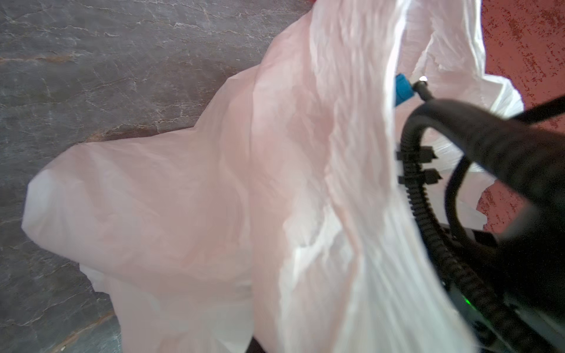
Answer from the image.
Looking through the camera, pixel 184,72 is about 29.4 cm away.
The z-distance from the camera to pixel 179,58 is 29.8 cm.
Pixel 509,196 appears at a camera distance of 48.5 cm.
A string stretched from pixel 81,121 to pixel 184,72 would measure 13.9 cm.
